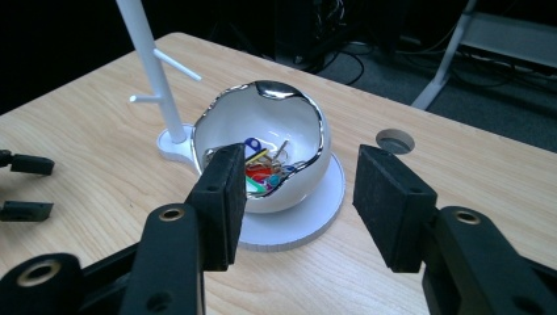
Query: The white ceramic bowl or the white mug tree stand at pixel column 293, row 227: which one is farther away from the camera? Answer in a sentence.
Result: Between the white ceramic bowl and the white mug tree stand at pixel column 293, row 227, the object deeper in the scene is the white ceramic bowl.
